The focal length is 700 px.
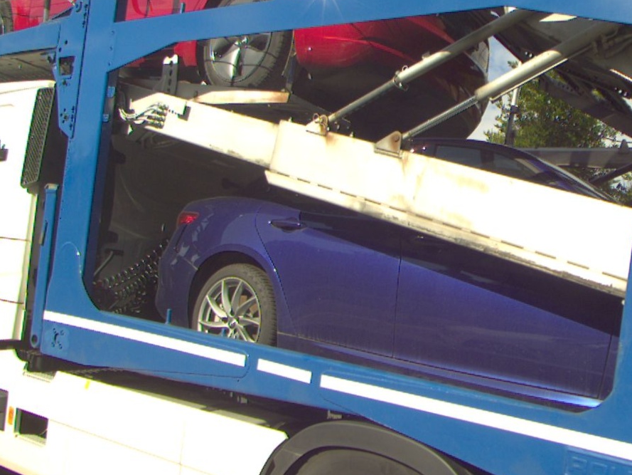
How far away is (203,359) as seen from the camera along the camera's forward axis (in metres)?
3.83

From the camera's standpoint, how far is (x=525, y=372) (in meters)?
2.82

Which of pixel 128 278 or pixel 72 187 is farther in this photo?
pixel 128 278

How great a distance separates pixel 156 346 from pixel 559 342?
2281mm

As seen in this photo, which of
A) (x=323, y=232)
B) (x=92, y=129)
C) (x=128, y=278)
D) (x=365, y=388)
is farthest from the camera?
(x=128, y=278)

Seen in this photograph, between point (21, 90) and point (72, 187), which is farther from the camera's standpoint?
point (21, 90)

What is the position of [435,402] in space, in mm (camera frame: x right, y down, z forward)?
(462, 615, 2650)

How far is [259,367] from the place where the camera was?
3441 mm

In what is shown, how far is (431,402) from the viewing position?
2663 mm

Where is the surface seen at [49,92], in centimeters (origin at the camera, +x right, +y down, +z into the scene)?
(-168, -88, 505)

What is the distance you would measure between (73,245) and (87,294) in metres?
0.33

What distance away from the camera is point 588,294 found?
8.92 feet

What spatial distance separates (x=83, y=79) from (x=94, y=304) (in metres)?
1.31

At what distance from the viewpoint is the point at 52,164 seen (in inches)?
185

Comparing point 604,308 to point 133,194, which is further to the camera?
point 133,194

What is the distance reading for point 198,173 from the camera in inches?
226

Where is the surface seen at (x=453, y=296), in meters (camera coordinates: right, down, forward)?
(0.61, 0.25, 3.05)

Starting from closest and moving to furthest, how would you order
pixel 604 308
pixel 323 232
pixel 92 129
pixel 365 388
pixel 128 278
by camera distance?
pixel 604 308, pixel 365 388, pixel 323 232, pixel 92 129, pixel 128 278

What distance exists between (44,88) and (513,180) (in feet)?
11.5

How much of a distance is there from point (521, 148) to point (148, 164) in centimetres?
320

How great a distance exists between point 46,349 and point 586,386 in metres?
3.77

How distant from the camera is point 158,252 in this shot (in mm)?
5441

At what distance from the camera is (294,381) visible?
329cm
